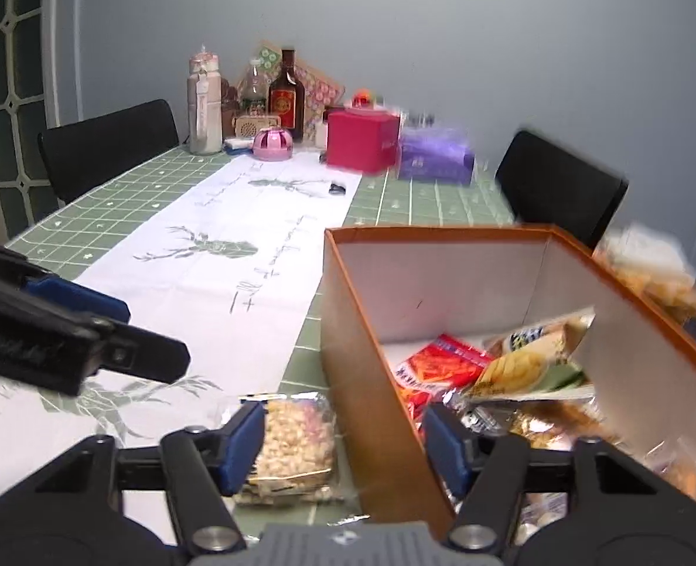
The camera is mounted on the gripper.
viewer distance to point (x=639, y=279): 84.3 centimeters
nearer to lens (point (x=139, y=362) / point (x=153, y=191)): point (x=139, y=362)
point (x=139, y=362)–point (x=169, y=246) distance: 44.9 centimeters
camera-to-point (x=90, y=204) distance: 69.6 centimeters
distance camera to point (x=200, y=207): 68.6 centimeters
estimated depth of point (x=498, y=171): 97.1 centimeters
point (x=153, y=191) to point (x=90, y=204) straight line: 12.4 centimeters
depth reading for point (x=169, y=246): 56.4 centimeters
